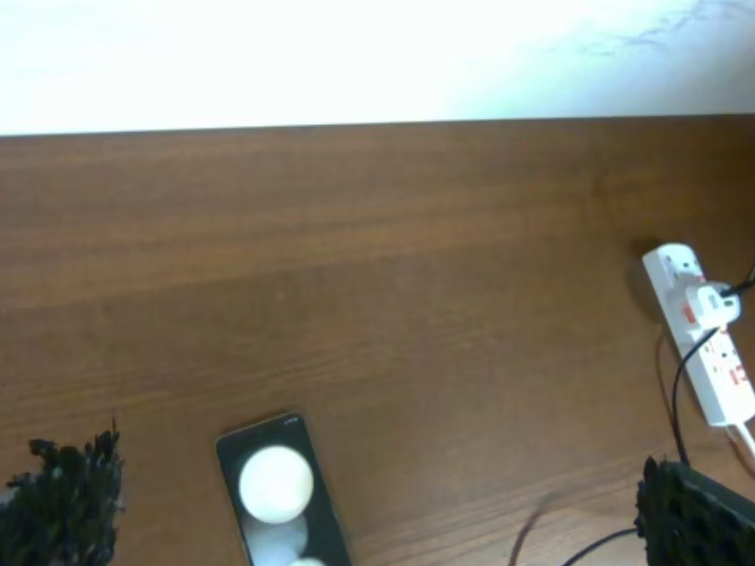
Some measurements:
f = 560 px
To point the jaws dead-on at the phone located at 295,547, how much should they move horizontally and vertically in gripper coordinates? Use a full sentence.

Move the gripper 7.2 centimeters to the left and 28.8 centimeters down.

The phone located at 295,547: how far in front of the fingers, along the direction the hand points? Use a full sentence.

Measured along the approach axis, the fingertips are short of the phone located at 295,547 by 22.2 centimeters.

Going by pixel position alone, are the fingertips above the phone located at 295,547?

Yes.

